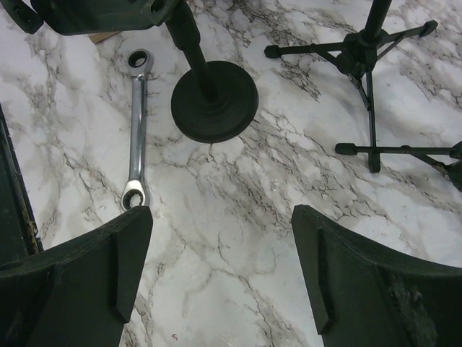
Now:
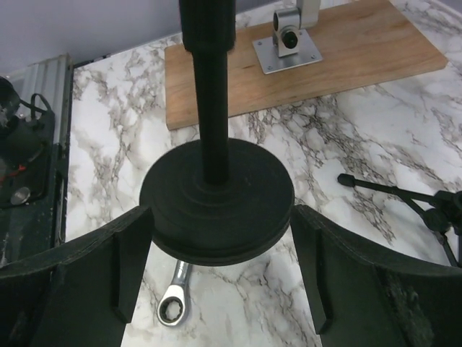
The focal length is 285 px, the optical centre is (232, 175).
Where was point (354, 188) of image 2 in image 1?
[282, 58]
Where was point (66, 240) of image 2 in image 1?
[22, 173]
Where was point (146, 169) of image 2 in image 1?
[81, 87]
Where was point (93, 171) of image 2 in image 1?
[28, 102]
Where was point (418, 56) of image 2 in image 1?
out of view
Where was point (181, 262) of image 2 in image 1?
[134, 161]
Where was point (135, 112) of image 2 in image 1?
[53, 32]
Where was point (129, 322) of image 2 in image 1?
on the gripper
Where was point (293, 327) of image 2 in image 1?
[241, 188]
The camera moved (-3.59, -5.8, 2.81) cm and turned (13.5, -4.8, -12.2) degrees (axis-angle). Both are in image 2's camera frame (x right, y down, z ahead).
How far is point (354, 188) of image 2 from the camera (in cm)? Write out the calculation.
Same point in image 1: (282, 58)
Lens distortion: small
Without the rotation = (282, 58) rotated by (-13.5, 4.8, 12.2) degrees = (319, 144)
Parallax in y = 144 - 188 = -44 px
Pixels from centre = 144 - 175 = -31 px
Depth = (focal length · move down - pixels from centre · move ahead) / parallax = (285 · (-5.8) - (-31) · 2.81) / (-44) = (-1653 - (-87.11)) / (-44) = -1565.89 / (-44) = 35.6 cm
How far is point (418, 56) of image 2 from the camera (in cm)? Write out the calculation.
Same point in image 1: out of view, so can't triangulate
Depth ≈ 43.8 cm
